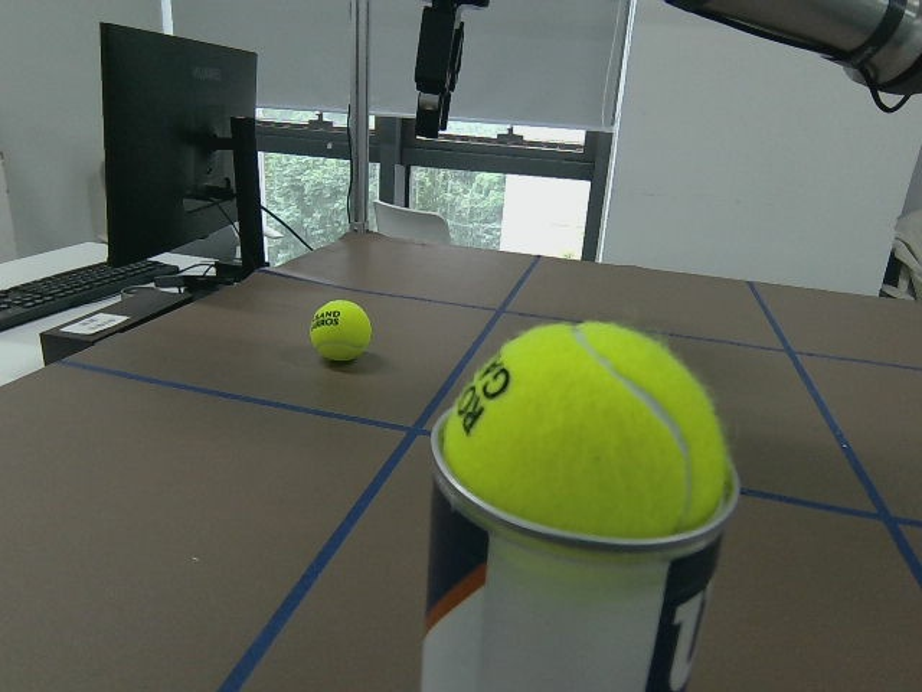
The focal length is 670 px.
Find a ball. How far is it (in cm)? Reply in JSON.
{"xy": [584, 431], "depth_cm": 14.0}
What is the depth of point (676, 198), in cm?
231.6
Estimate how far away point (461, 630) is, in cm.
16.0
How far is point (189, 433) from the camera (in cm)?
58.4
